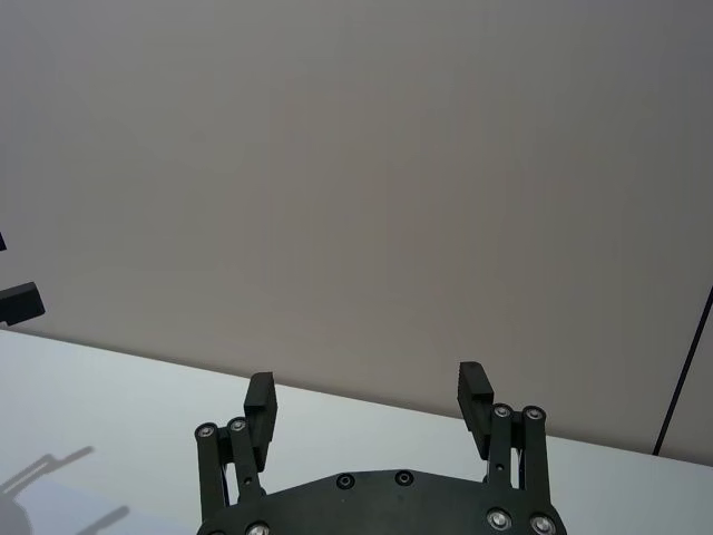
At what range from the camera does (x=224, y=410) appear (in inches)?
17.61

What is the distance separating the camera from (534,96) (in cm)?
31.2

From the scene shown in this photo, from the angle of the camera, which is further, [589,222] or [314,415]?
[314,415]

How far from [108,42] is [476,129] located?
323 millimetres

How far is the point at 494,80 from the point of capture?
0.31 metres

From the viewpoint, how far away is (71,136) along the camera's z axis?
0.43 meters

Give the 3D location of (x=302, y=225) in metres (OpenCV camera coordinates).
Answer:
(-0.047, -0.039, 0.404)

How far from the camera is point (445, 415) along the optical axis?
1.481 ft

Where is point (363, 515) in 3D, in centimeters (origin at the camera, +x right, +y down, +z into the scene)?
(0.2, 5.3, 9.3)

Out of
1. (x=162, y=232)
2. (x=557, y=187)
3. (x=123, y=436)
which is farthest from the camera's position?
(x=162, y=232)

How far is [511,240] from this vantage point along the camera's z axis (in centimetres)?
35.9

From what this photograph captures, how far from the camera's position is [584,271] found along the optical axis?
1.159 feet

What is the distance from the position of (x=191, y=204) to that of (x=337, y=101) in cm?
17.9

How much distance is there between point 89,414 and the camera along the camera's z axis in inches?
17.23

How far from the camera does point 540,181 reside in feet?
1.10

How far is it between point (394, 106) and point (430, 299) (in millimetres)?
170

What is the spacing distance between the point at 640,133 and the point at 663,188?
0.04 metres

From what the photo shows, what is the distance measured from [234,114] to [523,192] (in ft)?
0.81

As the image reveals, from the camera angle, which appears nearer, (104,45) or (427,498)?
(427,498)

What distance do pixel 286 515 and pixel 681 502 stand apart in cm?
41.0

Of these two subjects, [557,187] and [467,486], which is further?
[557,187]

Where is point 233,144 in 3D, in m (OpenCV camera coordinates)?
(-0.107, -0.110, 0.388)

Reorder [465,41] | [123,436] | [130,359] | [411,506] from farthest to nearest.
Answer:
[130,359], [123,436], [465,41], [411,506]
